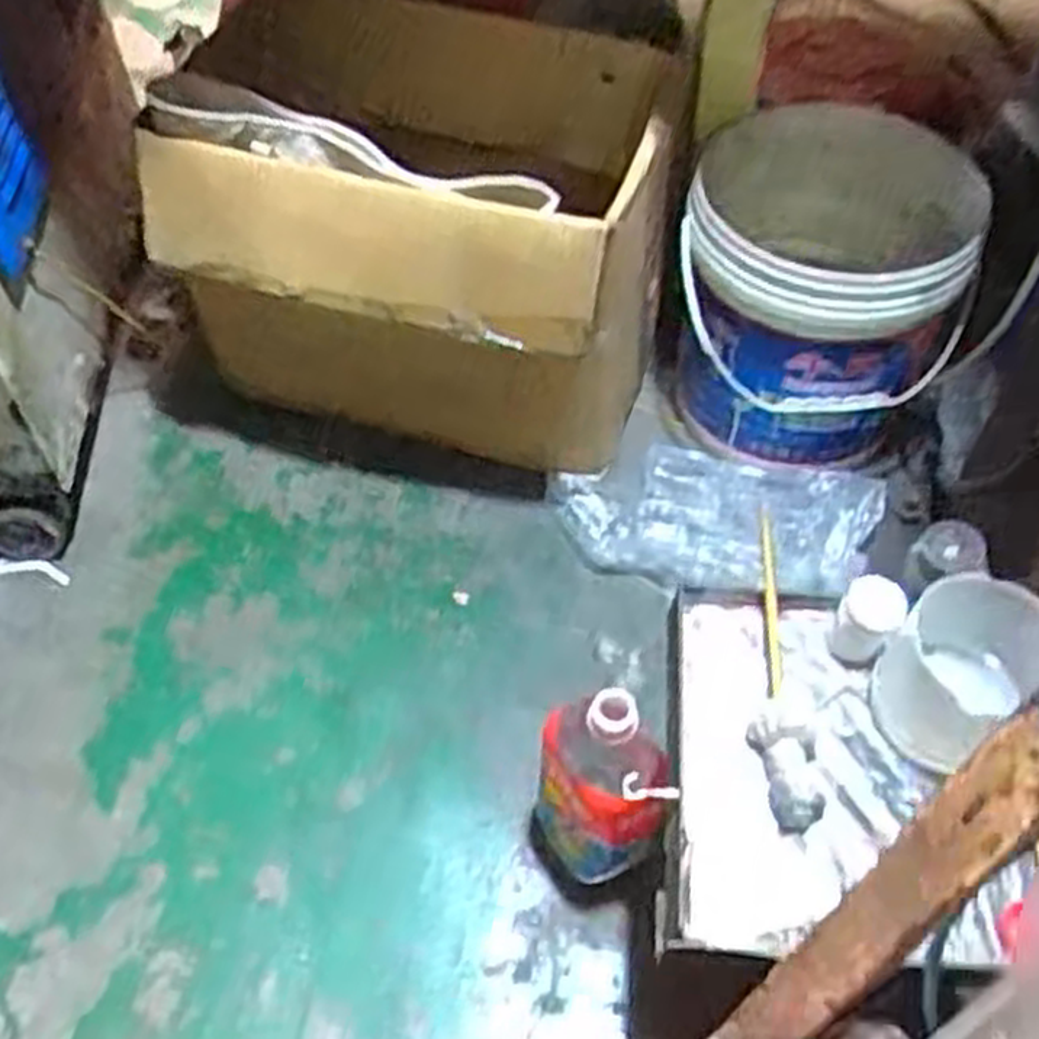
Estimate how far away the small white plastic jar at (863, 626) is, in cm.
68.7
